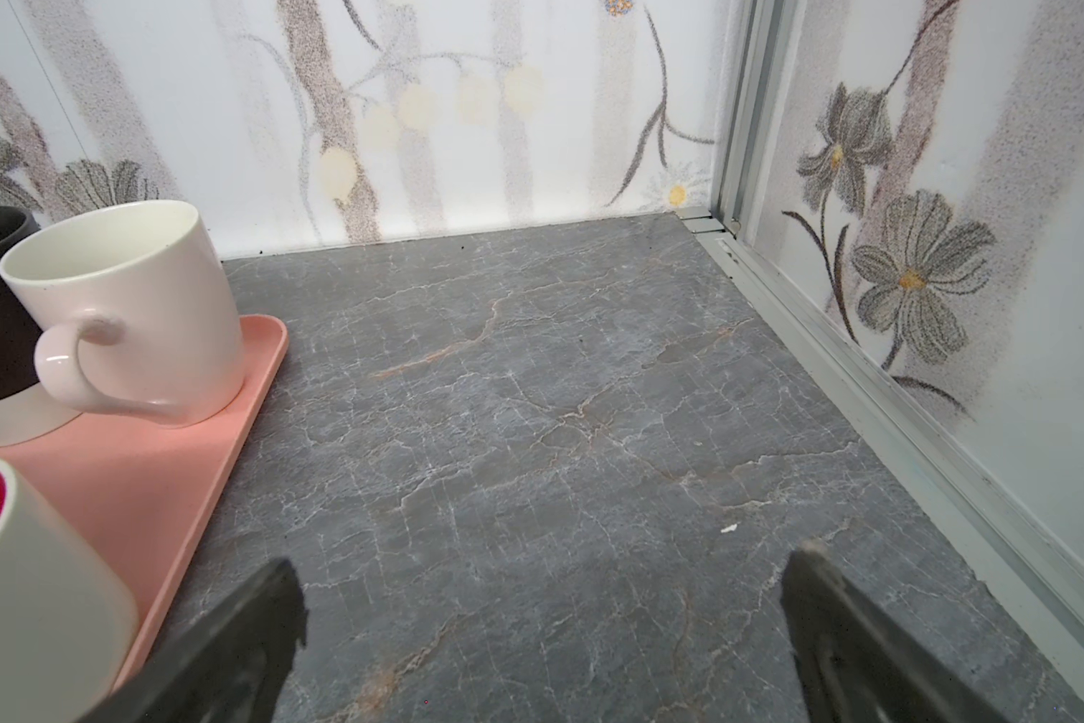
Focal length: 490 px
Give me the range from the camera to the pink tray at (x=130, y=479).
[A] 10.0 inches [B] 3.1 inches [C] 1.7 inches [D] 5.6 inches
A
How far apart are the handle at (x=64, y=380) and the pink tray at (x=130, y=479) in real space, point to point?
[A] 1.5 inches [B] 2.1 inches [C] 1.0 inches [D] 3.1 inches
D
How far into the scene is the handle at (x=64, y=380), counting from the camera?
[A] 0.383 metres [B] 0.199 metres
B
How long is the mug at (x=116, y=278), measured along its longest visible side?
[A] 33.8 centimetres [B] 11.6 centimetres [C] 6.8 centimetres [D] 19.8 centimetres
B
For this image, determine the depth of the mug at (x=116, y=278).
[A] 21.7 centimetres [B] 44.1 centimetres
A
